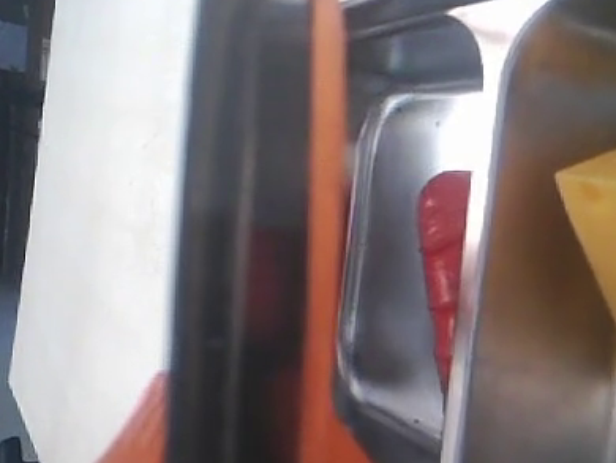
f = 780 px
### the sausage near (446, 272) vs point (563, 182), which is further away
The sausage near (446, 272)

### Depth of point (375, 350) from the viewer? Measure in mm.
309 millimeters

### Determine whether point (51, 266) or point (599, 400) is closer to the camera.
Point (599, 400)

